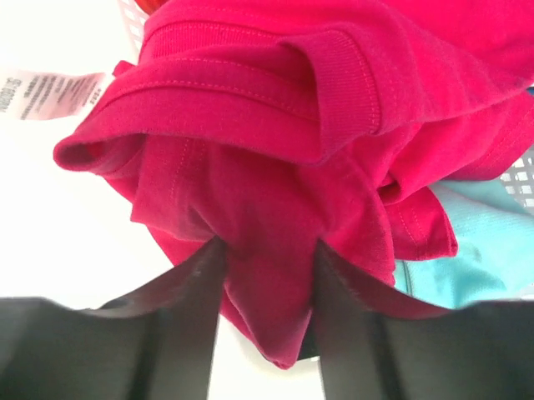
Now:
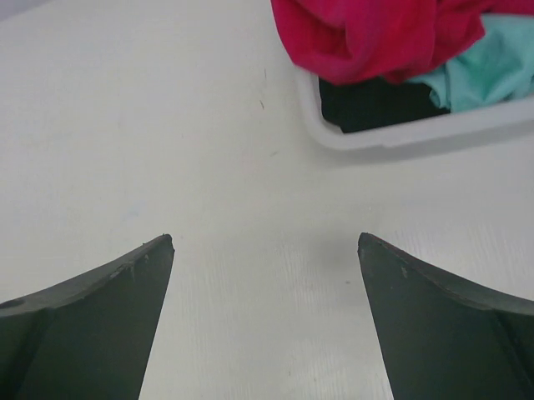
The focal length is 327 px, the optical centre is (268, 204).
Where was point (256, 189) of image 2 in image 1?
hidden
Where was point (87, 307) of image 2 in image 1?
on the gripper
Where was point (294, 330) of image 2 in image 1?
out of view
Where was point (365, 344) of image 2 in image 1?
out of view
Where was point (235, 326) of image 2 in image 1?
out of view
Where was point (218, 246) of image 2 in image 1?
out of view
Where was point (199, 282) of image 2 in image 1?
out of view
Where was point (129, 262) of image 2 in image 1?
on the gripper
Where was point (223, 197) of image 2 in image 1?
hidden
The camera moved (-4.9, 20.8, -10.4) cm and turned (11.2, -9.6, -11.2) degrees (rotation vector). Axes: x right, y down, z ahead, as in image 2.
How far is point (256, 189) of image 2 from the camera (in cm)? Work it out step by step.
Same point in image 1: hidden, so can't triangulate
Depth ≈ 40.0 cm
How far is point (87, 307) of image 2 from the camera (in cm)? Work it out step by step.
Same point in image 1: it moves with the camera, so can't triangulate
Depth ≈ 8.0 cm
